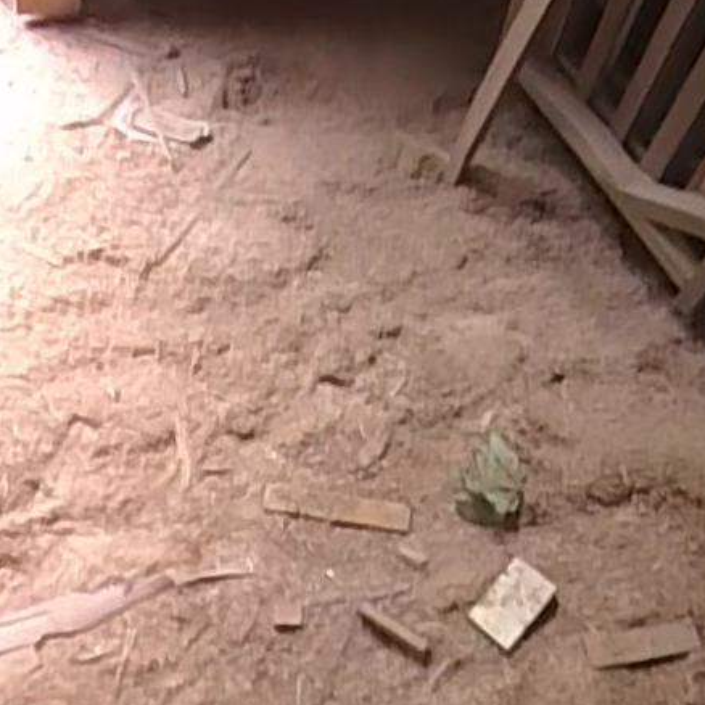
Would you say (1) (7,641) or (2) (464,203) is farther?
(2) (464,203)

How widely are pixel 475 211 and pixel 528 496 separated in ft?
1.385

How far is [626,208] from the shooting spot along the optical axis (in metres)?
1.327

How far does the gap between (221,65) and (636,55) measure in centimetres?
62.7

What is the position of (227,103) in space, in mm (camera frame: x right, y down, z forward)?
(-187, -374, 1498)

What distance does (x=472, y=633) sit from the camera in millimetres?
1176

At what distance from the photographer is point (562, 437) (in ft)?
4.291

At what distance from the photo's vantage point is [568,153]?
4.590 ft

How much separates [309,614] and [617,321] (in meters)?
0.559

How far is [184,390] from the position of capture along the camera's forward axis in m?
1.351

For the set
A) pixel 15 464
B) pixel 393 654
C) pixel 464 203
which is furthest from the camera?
pixel 464 203

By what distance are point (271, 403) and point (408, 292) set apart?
0.818 ft

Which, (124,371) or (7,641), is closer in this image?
(7,641)

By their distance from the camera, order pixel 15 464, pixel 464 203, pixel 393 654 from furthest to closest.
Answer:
pixel 464 203
pixel 15 464
pixel 393 654

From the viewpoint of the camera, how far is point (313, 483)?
4.237 feet

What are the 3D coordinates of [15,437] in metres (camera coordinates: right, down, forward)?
(-0.438, 0.109, 1.319)

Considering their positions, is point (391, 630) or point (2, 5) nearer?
point (391, 630)

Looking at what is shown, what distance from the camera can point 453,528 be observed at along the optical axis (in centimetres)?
124.6

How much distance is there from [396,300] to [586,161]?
0.318 m

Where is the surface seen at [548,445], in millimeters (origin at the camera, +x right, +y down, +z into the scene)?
(249, 117, 1293)

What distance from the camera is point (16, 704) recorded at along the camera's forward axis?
3.876 ft

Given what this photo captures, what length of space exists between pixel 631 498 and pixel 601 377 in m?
0.191

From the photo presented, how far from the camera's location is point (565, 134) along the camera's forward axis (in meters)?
1.355
